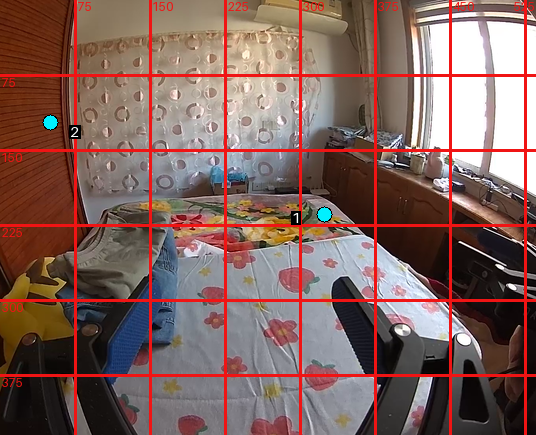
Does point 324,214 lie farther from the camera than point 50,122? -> yes
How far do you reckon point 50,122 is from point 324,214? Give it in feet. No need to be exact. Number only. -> 5
